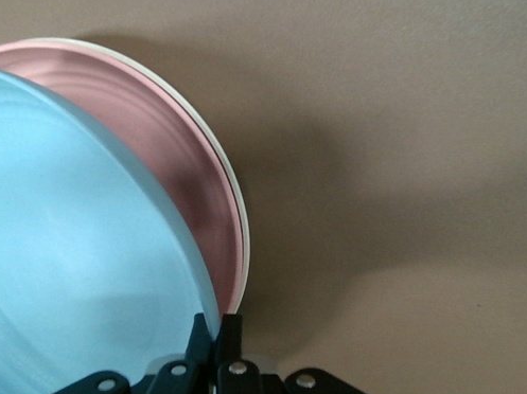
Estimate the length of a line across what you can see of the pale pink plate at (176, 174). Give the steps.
Real size ≈ 14.7 cm
Edges: (35, 39), (249, 252)
Apparent size = √((249 − 35)² + (252 − 39)²) = 302 px
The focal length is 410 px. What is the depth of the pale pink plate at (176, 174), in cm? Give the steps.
Distance = focal length × real size ÷ apparent size = 410 × 14.7 ÷ 302 = 20.0 cm
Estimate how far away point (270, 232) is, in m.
0.222
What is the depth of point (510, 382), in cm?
21.4
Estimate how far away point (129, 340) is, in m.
0.191
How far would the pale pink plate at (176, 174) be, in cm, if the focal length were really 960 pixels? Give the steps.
Distance = focal length × real size ÷ apparent size = 960 × 14.7 ÷ 302 = 46.7 cm
